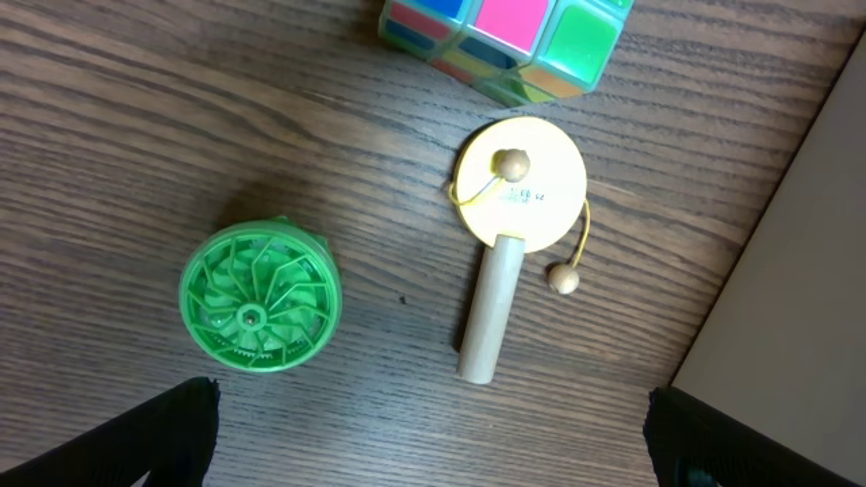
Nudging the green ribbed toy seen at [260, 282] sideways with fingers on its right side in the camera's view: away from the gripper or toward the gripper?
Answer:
away from the gripper
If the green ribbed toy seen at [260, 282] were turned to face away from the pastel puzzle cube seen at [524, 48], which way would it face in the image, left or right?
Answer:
left
